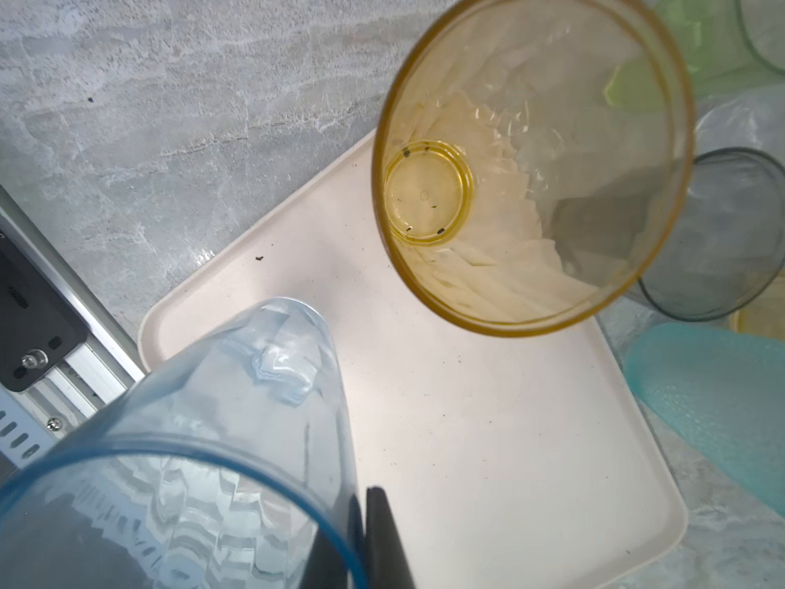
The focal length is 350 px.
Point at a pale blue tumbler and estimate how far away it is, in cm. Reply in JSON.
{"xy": [769, 404], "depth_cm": 16.4}
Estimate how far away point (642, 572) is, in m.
0.312
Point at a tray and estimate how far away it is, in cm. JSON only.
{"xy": [503, 440], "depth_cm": 27.4}
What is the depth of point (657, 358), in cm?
23.0
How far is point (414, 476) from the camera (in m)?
0.279
